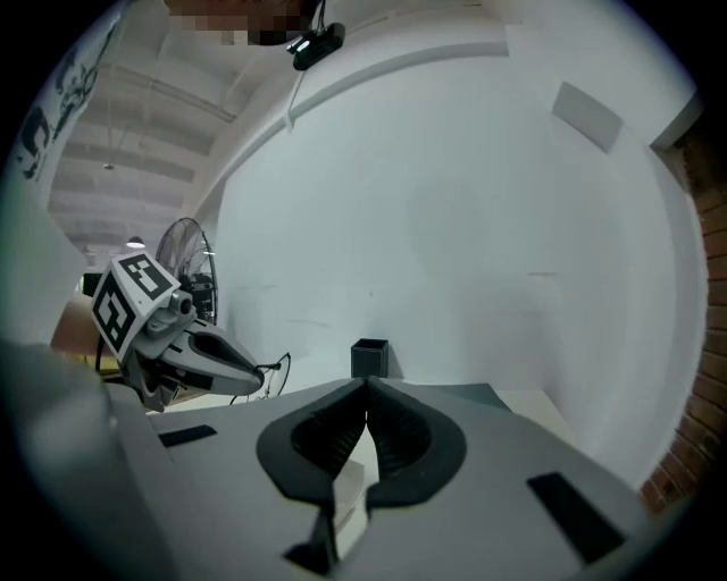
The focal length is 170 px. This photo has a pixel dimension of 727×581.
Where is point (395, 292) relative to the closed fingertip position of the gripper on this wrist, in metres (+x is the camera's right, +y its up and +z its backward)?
(0.097, 0.053, -0.395)

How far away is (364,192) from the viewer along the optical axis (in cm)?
55.5

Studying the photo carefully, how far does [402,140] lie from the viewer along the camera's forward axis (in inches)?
19.19

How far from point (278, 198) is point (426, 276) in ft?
2.797

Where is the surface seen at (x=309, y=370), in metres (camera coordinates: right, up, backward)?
(-0.235, -0.330, -0.668)

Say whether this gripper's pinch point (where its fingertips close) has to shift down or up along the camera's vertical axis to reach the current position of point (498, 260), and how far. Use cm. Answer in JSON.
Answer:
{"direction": "up", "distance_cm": 13.5}

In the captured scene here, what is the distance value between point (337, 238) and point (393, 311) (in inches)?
12.88

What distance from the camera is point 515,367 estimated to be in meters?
0.345

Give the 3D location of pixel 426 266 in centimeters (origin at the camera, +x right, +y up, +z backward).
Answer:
(17.1, 7.3, -46.1)

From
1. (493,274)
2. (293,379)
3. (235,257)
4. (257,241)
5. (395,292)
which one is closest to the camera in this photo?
(493,274)

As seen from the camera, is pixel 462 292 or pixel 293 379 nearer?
pixel 462 292

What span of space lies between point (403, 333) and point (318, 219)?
21.21 inches

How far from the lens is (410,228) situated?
48.2 cm

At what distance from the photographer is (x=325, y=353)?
0.627 m

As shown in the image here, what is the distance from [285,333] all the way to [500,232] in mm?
886

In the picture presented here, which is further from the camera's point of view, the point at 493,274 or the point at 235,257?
the point at 235,257

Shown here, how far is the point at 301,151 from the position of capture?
0.732 meters

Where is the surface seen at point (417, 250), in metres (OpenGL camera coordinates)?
(0.149, 0.121, -0.473)

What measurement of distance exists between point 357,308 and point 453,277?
0.310 m

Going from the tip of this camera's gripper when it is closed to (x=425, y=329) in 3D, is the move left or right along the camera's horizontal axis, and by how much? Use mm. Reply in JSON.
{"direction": "right", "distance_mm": 175}

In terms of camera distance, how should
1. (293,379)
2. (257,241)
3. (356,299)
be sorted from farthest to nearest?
(257,241) > (293,379) > (356,299)

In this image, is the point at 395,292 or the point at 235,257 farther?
the point at 235,257

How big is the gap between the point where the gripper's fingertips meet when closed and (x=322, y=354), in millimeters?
585

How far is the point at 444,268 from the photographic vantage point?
43.9cm

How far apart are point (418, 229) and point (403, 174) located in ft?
0.681

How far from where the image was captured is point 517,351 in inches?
13.63

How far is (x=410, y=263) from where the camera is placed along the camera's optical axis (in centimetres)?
48.2
